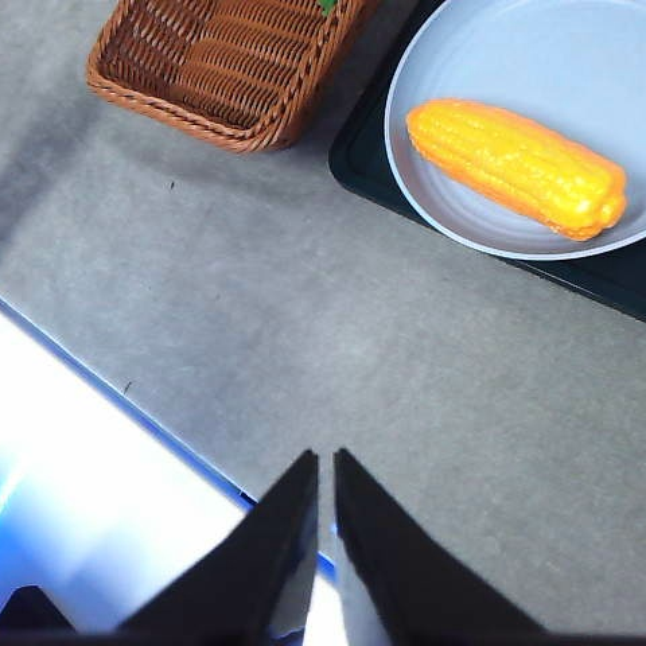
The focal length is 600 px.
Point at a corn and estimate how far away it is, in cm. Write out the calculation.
Location: (537, 174)
Edge pixels: (413, 110), (620, 214)
Apparent size = √((620 - 413)² + (214 - 110)²) = 232 px
Actual size ≈ 13.2 cm
Distance from the camera = focal length · actual size / apparent size = 600 · 13.2 / 232 = 34.1 cm
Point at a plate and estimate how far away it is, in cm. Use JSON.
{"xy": [637, 80], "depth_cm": 34.3}
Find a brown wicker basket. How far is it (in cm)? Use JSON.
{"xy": [233, 73], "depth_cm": 46.2}
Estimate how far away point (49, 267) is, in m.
0.500
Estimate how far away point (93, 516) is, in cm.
40.4
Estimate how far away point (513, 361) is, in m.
0.336
